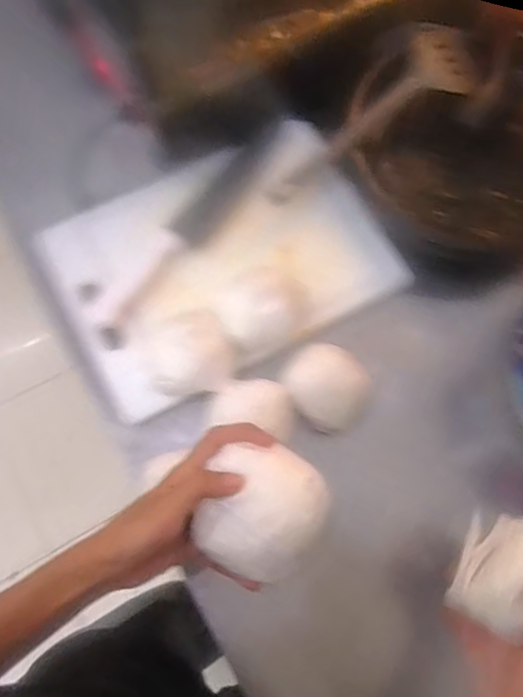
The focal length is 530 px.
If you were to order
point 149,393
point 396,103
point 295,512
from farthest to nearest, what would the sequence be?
point 396,103 → point 149,393 → point 295,512

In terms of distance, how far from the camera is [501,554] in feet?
1.305

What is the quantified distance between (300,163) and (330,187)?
0.042 m

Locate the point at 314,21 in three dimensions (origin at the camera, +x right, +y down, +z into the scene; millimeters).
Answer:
(54, -336, 544)

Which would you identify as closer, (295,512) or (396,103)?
(295,512)

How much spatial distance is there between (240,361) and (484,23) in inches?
17.41

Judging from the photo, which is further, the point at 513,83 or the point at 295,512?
the point at 513,83

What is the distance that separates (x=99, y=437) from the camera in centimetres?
140.8

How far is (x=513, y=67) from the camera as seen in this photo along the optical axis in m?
0.569

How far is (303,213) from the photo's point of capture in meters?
0.584

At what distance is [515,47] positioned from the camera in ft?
1.849

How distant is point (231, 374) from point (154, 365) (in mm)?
79

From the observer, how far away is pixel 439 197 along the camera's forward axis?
0.593 metres

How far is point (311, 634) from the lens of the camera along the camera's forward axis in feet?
1.743

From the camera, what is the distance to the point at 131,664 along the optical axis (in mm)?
431

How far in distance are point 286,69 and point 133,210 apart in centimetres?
22.2

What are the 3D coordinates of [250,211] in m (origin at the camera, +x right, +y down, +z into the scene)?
(-0.013, -0.152, 0.588)

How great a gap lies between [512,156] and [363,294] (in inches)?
9.17

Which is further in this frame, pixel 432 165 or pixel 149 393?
pixel 432 165

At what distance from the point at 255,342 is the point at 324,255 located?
130mm

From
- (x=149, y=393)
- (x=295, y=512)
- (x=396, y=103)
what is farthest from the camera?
(x=396, y=103)

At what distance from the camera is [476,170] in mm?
610

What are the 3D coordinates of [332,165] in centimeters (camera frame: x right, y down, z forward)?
(7.8, -20.1, 58.4)
